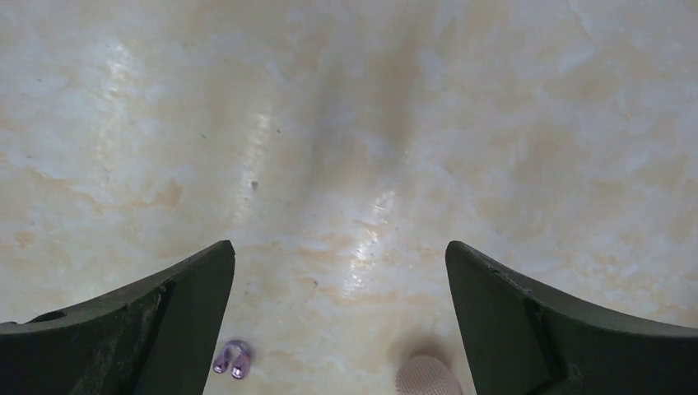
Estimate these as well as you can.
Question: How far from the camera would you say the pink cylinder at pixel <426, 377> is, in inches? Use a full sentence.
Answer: From where the picture was taken, the pink cylinder at pixel <426, 377> is about 10.1 inches away.

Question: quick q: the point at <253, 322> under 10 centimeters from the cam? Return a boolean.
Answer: false

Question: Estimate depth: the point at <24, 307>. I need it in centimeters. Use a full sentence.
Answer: The point at <24, 307> appears at a camera distance of 26.4 centimeters.

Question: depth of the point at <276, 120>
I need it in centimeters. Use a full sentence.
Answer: The camera sees the point at <276, 120> at a depth of 22.4 centimeters.

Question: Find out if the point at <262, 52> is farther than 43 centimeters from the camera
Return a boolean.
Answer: false

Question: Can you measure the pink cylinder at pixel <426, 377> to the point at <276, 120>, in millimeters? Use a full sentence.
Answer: The real-world distance between the pink cylinder at pixel <426, 377> and the point at <276, 120> is approximately 207 millimeters.

